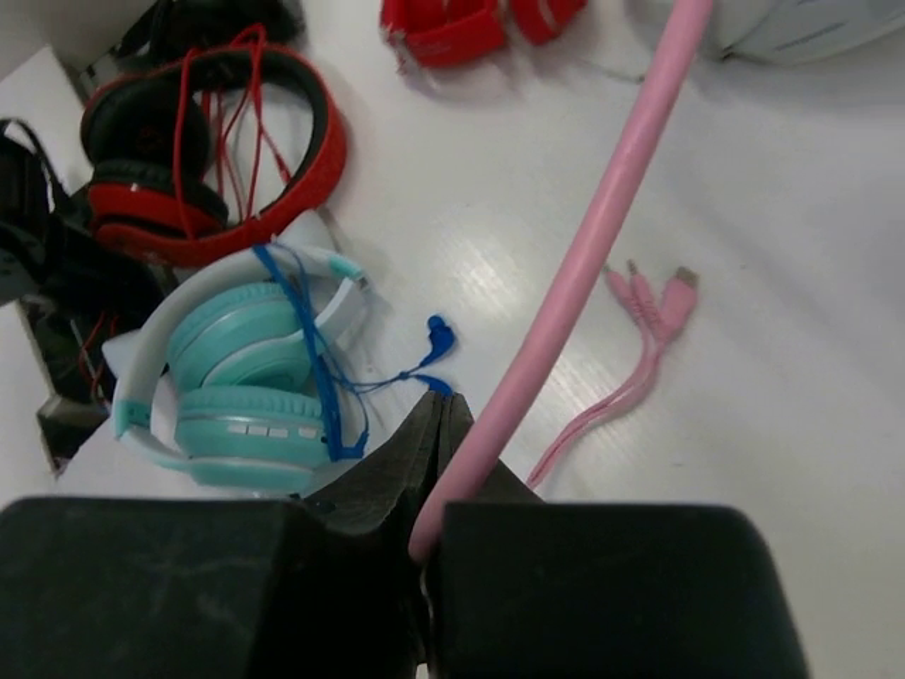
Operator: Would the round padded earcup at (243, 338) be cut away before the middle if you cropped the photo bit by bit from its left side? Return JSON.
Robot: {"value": "yes"}
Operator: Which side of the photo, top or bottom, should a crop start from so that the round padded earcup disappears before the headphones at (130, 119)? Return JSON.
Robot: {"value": "bottom"}
